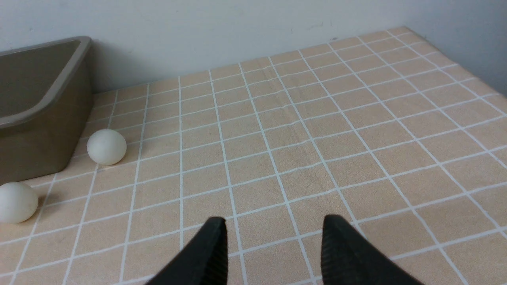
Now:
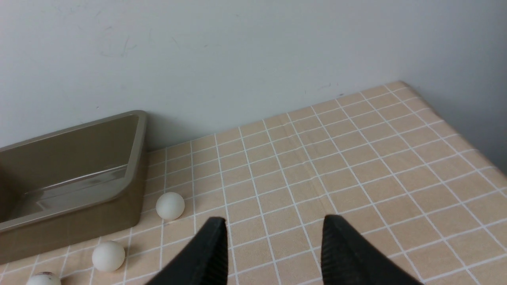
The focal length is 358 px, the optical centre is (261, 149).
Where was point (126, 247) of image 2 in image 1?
[43, 196]
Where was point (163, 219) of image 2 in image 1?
[97, 164]
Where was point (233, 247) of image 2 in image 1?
[182, 198]
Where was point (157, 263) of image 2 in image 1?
[78, 215]
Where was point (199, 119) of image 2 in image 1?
[160, 56]
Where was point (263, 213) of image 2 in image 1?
[228, 161]
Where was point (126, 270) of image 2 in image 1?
[36, 222]
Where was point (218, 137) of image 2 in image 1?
[182, 80]
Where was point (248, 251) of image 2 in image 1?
[202, 203]
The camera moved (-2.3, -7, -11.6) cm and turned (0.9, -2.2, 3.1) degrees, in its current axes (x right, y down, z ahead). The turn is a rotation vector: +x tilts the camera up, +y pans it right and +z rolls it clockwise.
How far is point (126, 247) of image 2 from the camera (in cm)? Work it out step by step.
In image 1: (43, 196)
Lens distortion: small
Corrected for the turn = (43, 196) rotated by (-0.9, 2.2, -3.1) degrees = (64, 212)
Parallax in x = 64 - 126 = -62 px
Pixels from centre = 64 - 261 = -197 px
Depth = (focal length * move right - pixels from centre * move ahead) / parallax = (358 * (-2.3) - (-197) * (-11.6)) / (-62) = (-823.4 - 2285.2) / (-62) = -3108.6 / (-62) = 50.1 cm
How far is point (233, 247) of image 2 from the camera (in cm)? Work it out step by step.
In image 1: (182, 198)
Lens distortion: small
Corrected for the turn = (182, 198) rotated by (-0.9, 2.2, -3.1) degrees = (199, 207)
Parallax in y = 207 - 247 = -40 px
Pixels from centre = 207 - 149 = 58 px
Depth = (focal length * move down - pixels from centre * move ahead) / parallax = (358 * (-7) - 58 * (-11.6)) / (-40) = (-2506 - (-672.8)) / (-40) = -1833.2 / (-40) = 45.8 cm
